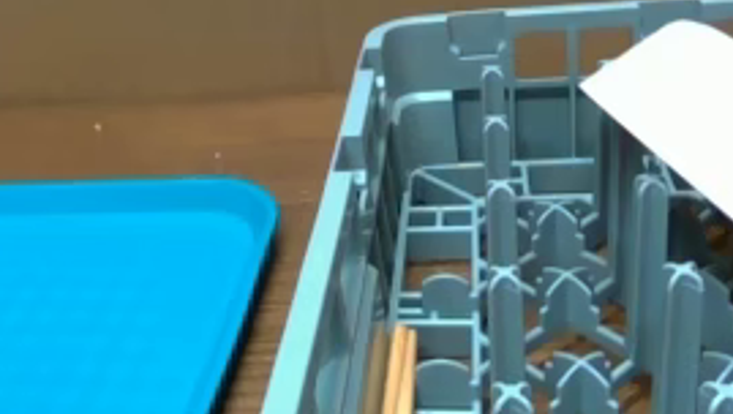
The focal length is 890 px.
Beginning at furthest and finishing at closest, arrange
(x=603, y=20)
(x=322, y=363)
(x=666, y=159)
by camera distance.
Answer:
1. (x=603, y=20)
2. (x=666, y=159)
3. (x=322, y=363)

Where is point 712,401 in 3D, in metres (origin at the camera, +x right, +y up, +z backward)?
(0.084, -0.047, -0.224)

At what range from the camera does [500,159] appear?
0.459 metres

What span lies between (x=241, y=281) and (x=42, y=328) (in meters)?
0.100

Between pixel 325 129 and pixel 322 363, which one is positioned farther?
pixel 325 129

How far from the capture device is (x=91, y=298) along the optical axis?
446 millimetres

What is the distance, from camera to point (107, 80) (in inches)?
26.09

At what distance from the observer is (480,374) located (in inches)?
13.90

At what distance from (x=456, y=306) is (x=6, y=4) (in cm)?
44.5

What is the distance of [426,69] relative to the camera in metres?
0.460

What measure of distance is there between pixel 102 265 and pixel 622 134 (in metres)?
0.278

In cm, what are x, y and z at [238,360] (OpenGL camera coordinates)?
(-5.7, -6.8, -39.9)

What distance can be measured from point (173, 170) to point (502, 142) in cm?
22.2

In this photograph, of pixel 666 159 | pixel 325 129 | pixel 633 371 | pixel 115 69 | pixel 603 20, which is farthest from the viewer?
pixel 115 69

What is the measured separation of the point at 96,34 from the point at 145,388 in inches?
13.65

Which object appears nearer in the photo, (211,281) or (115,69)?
(211,281)

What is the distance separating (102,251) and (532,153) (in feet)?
0.790

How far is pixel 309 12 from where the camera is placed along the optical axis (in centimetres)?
61.0

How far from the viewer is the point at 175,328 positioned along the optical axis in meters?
0.419

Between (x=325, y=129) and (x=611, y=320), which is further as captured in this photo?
(x=325, y=129)

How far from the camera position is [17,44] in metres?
0.658

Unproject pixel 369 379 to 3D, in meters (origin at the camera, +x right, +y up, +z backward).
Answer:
(0.001, -0.059, -0.311)

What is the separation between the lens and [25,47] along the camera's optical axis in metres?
0.659
